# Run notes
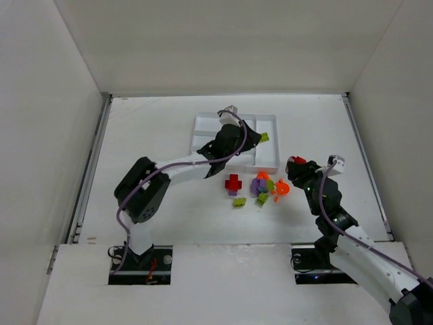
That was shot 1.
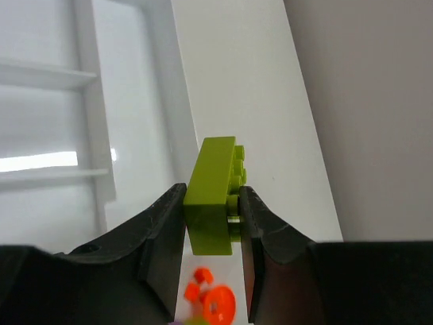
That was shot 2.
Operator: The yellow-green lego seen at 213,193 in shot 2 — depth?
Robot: 13.7 cm
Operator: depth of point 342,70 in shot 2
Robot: 58.8 cm
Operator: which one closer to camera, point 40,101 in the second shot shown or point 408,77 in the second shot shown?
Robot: point 40,101 in the second shot shown
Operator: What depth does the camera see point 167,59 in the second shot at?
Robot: 32.4 cm
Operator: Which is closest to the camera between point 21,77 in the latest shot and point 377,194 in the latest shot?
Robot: point 21,77 in the latest shot
